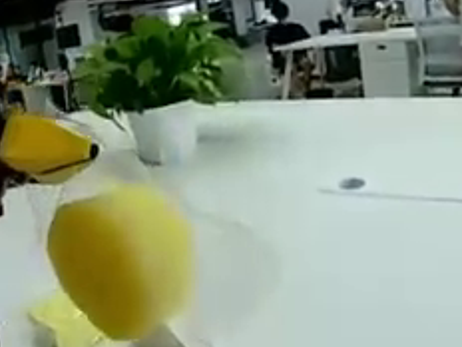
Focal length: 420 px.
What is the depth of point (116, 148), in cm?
114.2
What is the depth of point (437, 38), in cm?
289.9
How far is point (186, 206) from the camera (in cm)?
68.0
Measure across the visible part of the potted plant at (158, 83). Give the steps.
Physical size ~ 27.7 cm
Edge pixels: (127, 115), (216, 26)
Size in the image = sqrt((216 - 127)**2 + (115 - 26)**2) = 126 px
